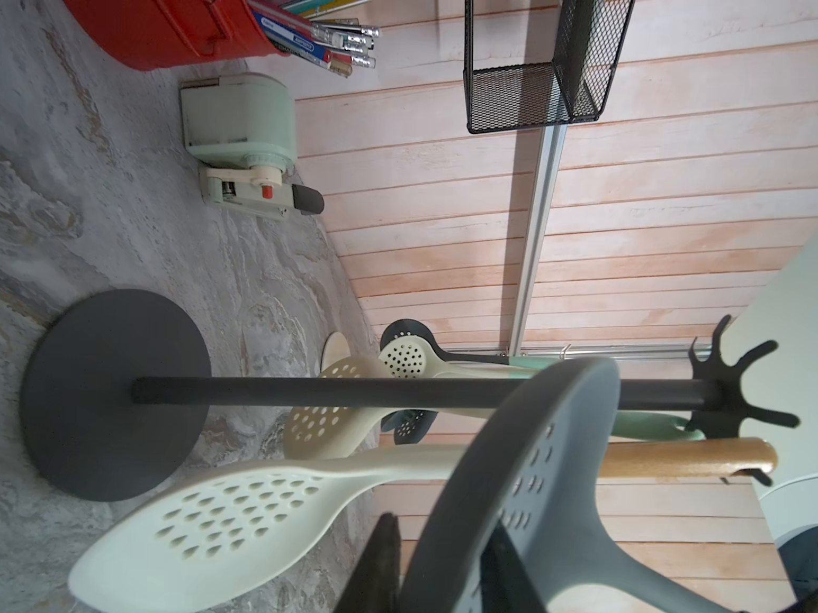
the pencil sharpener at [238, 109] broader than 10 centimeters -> no
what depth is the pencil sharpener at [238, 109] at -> 29.4 centimeters from the camera.
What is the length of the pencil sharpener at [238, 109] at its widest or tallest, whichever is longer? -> Somewhere around 14.7 centimeters.
